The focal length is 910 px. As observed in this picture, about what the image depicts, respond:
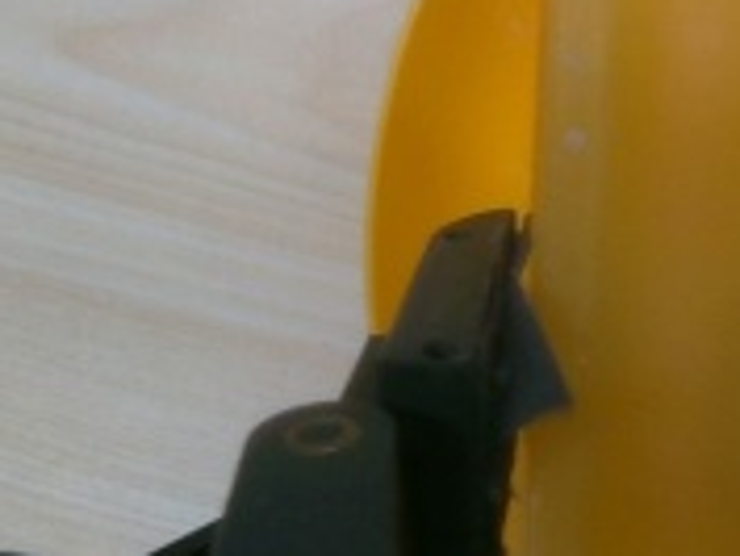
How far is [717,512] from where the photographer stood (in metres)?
0.08

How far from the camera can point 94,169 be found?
0.22 m

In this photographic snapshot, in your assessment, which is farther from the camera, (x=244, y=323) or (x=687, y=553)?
(x=244, y=323)

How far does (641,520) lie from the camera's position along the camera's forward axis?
81 millimetres

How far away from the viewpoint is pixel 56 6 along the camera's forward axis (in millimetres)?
211

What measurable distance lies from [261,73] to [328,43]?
16 millimetres

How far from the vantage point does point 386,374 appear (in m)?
0.08

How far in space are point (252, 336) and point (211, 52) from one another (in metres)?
0.06

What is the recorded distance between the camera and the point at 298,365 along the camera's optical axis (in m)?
0.21

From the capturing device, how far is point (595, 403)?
80 millimetres

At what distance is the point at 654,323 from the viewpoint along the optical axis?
0.252ft

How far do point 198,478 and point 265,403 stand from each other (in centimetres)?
2.5

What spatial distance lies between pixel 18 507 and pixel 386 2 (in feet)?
0.49

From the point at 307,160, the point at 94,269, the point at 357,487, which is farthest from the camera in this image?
the point at 94,269

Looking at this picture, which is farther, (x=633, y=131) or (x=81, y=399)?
(x=81, y=399)

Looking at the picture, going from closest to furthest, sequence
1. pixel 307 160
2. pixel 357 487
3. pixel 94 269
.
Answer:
1. pixel 357 487
2. pixel 307 160
3. pixel 94 269

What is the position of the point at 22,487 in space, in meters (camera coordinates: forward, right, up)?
(0.240, -0.079, -0.049)

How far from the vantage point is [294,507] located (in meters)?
0.07

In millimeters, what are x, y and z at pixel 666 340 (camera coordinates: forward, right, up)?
(77, 26, -6)

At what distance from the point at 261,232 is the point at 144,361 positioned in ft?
0.14

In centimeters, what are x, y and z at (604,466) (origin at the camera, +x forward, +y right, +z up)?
(8.1, 2.1, -1.7)

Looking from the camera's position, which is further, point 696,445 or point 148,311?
point 148,311

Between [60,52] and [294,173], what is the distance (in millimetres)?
58
